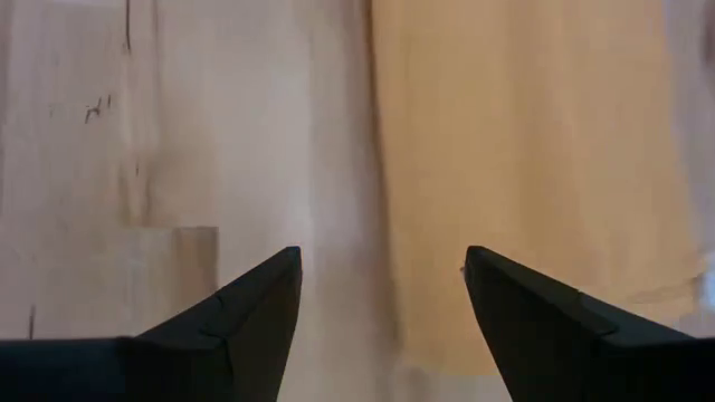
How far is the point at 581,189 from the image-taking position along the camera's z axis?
22.2cm

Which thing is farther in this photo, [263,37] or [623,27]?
[623,27]

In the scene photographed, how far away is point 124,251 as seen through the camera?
0.162 metres

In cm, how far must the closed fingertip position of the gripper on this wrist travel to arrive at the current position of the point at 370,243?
8.3

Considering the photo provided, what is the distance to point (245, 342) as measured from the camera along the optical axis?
0.205 feet

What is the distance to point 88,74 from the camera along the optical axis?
166 mm

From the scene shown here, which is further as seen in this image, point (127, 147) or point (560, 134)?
point (560, 134)

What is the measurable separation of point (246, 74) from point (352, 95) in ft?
0.184

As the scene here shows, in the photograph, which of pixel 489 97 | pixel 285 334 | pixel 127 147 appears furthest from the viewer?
pixel 489 97

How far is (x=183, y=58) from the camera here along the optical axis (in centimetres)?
17.7

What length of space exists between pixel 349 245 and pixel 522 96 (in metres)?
0.140

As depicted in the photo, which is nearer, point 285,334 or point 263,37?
point 285,334

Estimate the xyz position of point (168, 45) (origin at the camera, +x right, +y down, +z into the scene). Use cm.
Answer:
(-9.2, -7.7, 17.6)

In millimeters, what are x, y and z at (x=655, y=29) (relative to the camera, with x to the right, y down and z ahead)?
(211, -122, 255)

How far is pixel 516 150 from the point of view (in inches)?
8.53

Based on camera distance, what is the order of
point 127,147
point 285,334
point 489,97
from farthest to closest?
1. point 489,97
2. point 127,147
3. point 285,334

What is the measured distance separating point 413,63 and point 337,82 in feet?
0.156

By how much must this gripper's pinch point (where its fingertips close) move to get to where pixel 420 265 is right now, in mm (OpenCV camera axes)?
(24, 15, 87)

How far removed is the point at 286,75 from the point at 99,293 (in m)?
0.135

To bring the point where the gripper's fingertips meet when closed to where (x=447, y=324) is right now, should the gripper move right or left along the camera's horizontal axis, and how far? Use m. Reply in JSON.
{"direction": "right", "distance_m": 0.039}

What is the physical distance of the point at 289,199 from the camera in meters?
0.184

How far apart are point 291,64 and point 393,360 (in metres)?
0.164

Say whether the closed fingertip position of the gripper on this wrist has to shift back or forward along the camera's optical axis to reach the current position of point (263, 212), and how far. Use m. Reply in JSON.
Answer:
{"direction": "forward", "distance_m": 0.071}

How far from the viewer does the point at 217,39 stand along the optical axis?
0.182 meters

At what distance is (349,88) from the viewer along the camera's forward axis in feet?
0.649

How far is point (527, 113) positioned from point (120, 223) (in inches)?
9.00

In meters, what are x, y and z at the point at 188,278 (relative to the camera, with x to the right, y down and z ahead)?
(-0.078, 0.035, 0.168)
